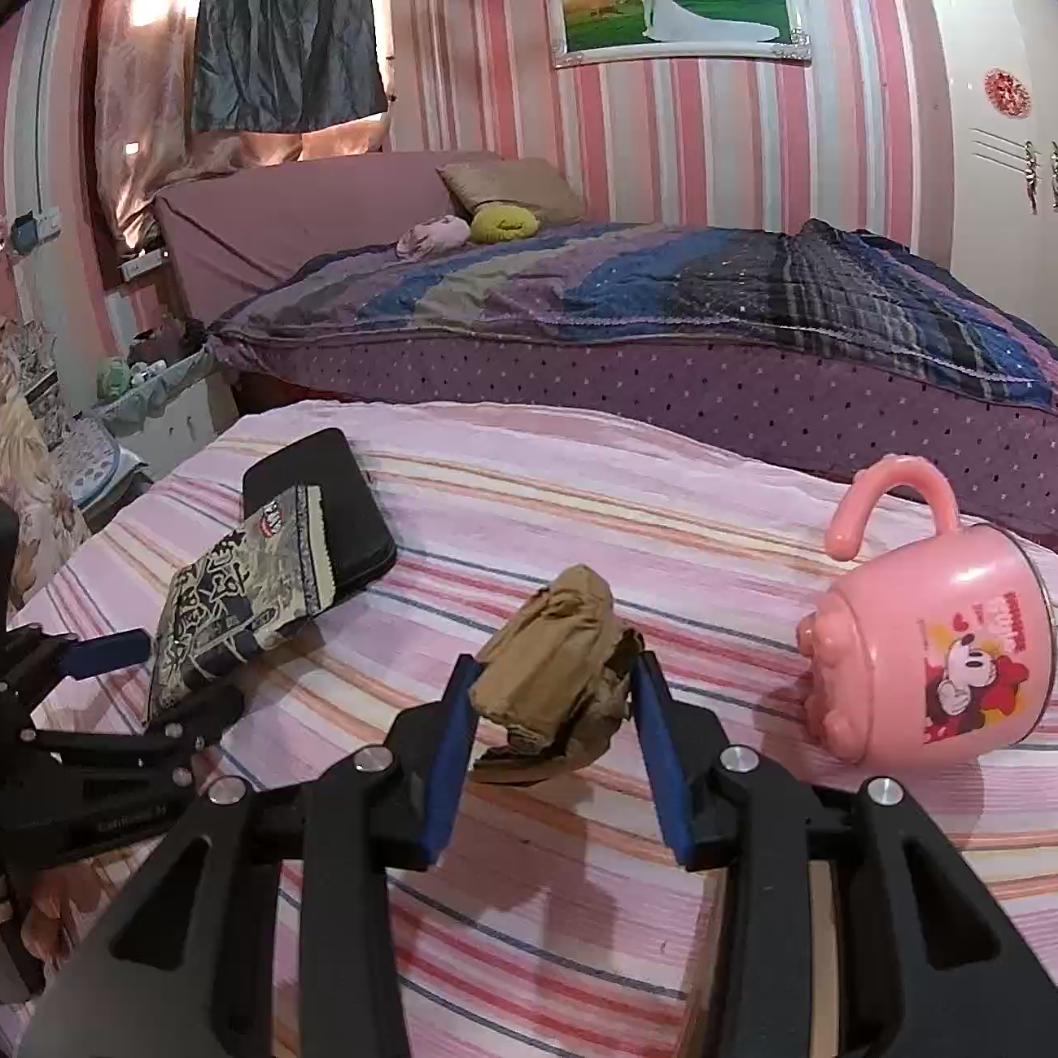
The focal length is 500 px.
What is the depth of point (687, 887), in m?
0.114
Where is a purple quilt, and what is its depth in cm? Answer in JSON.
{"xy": [715, 326], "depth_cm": 60.0}
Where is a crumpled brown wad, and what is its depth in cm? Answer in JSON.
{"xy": [553, 652], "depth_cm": 10.1}
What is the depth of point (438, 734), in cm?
8.2
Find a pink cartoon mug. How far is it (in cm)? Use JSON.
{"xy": [951, 644], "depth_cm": 9.7}
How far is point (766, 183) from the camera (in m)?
1.788
